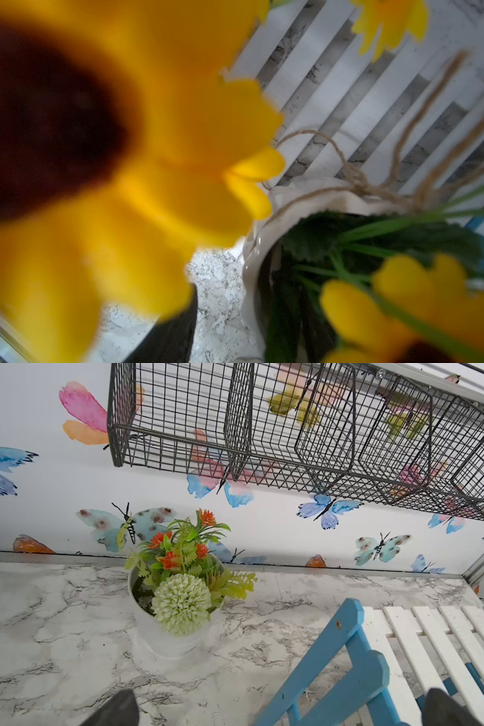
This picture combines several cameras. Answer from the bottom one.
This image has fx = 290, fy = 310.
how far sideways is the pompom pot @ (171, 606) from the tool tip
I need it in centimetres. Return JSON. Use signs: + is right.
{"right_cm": -11.1}
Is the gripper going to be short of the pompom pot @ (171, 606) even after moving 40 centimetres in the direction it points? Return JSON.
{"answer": false}
